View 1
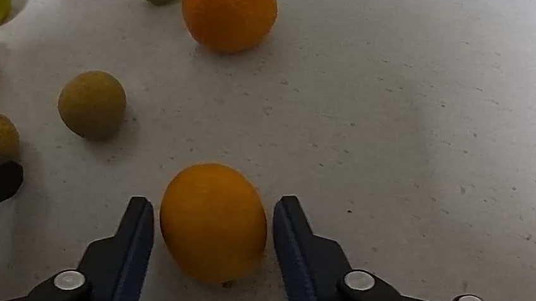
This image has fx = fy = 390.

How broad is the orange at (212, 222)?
3.1 cm
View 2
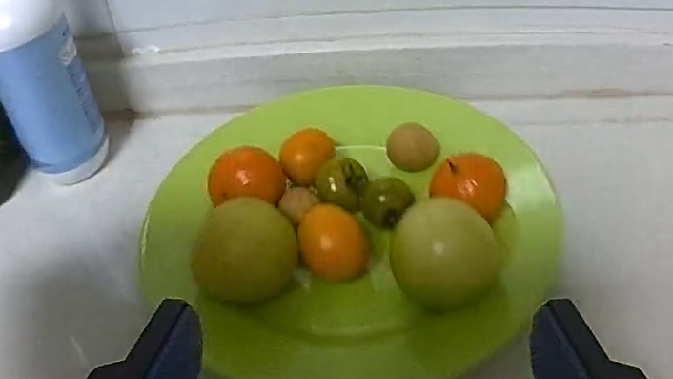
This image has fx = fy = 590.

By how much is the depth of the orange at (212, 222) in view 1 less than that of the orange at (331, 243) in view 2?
16.9 cm
